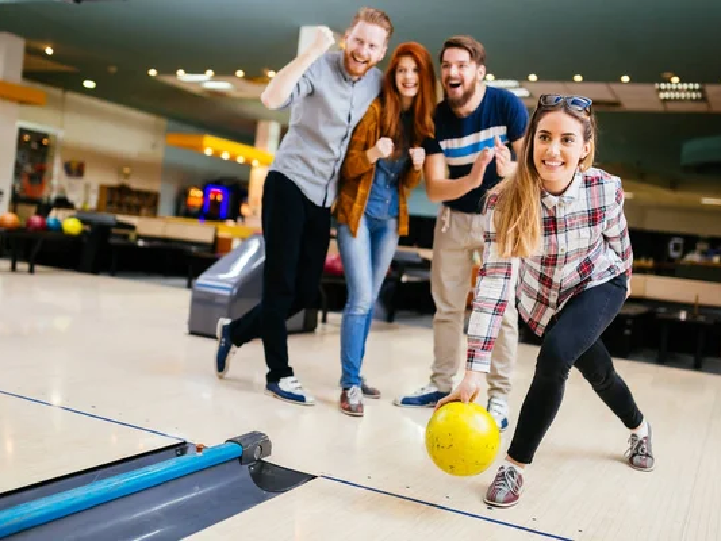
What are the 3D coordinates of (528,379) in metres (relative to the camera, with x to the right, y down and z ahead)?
(0.93, 0.61, 4.19)

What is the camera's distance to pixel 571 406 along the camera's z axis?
3433 mm

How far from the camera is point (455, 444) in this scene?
1.84 metres

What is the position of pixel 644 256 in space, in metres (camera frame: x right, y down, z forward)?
(6.14, -0.31, 16.26)

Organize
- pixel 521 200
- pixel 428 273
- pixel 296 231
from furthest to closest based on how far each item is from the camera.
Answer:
pixel 428 273 > pixel 296 231 > pixel 521 200

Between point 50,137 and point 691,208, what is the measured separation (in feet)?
57.3

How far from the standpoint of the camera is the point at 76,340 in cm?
385

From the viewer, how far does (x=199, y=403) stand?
274 centimetres

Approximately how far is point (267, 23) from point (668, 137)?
8182 mm

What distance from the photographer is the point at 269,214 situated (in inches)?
111

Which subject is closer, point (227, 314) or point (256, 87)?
point (227, 314)

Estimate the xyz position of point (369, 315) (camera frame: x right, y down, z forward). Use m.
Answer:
(0.04, 0.18, 2.96)

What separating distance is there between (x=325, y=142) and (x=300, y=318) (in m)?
2.57

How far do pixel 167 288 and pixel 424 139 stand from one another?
536 cm

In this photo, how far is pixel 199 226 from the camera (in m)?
11.9

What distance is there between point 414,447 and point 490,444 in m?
0.65

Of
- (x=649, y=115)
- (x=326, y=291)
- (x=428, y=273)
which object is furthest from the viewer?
(x=649, y=115)

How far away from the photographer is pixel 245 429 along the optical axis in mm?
2444

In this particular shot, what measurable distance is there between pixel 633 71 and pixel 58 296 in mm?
7465

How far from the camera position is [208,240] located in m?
11.8

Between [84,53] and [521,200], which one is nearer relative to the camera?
[521,200]

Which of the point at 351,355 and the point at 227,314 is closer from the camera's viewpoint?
the point at 351,355

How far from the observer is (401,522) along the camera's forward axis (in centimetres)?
176
